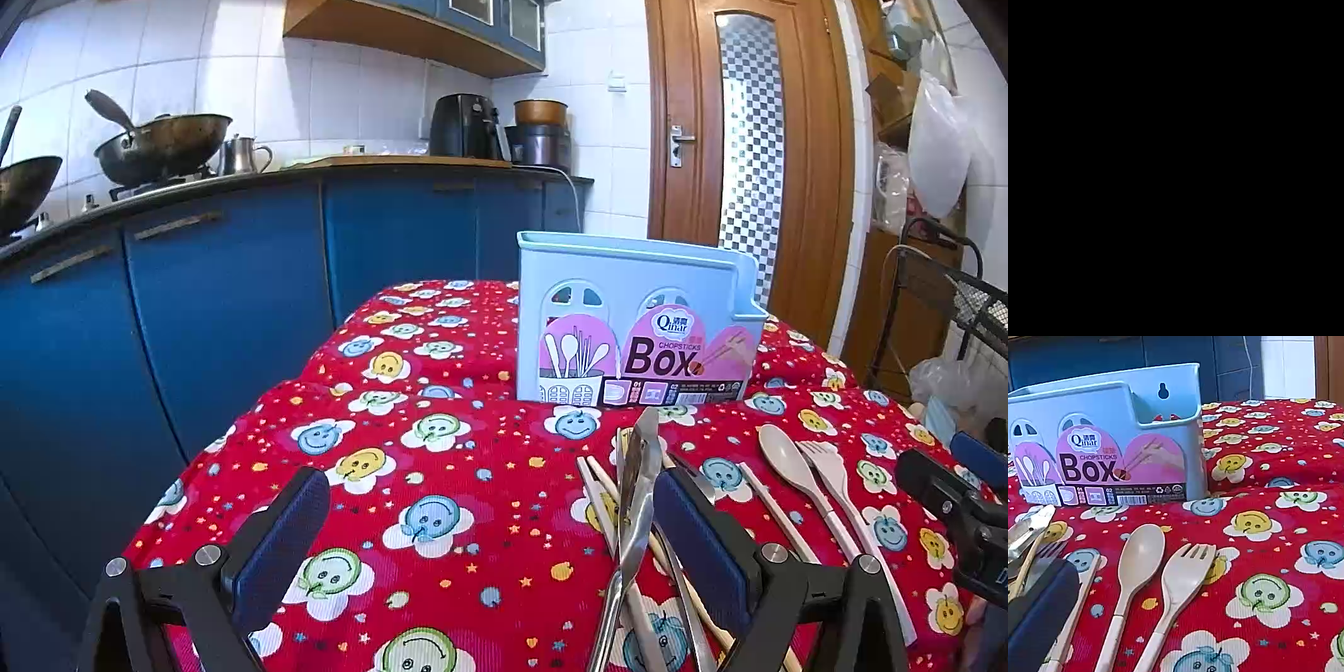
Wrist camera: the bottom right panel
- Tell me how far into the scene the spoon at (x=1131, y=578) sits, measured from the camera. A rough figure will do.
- 19 cm
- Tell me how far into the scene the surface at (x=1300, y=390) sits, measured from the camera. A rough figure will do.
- 148 cm
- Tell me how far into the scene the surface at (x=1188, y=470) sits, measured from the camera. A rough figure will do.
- 27 cm
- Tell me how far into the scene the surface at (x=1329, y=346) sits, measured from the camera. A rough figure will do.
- 126 cm
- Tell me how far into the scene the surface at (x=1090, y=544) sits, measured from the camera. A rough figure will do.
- 24 cm
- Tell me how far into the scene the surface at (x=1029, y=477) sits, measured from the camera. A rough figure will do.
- 30 cm
